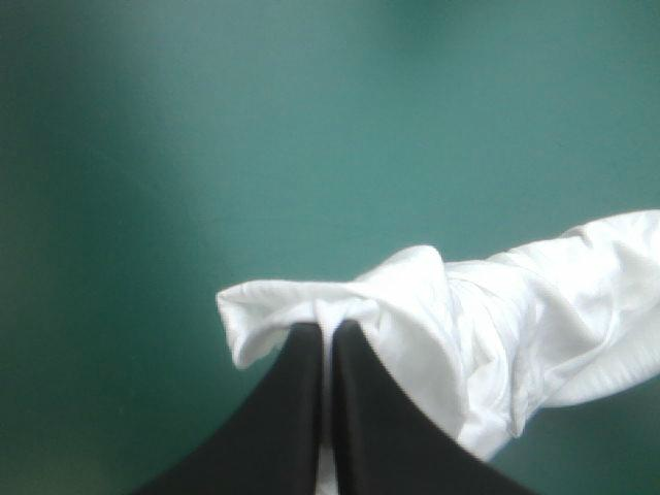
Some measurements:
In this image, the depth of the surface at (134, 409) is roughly 0.373 m.
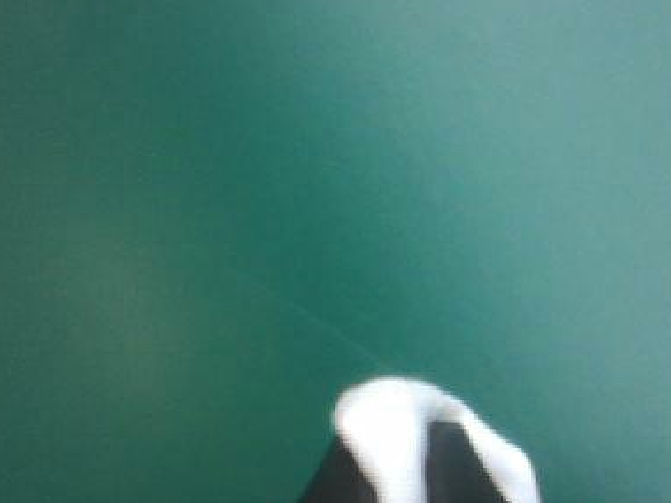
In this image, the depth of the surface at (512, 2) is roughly 0.297 m.
